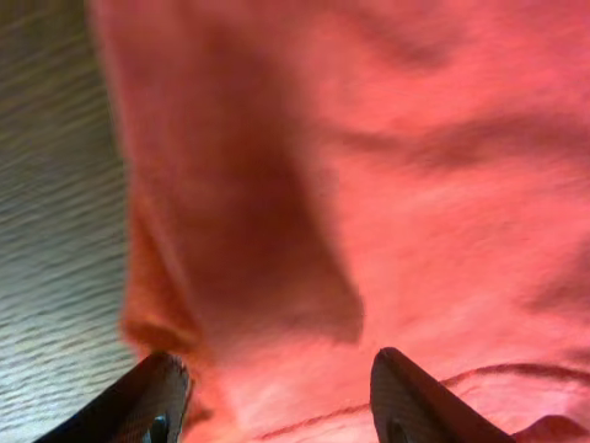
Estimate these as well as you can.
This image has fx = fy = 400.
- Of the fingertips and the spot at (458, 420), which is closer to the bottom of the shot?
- the spot at (458, 420)
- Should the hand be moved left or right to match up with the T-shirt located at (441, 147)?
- right
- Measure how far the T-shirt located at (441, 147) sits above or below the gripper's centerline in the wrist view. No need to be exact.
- 0.05 meters up
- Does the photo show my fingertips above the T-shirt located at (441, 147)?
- no
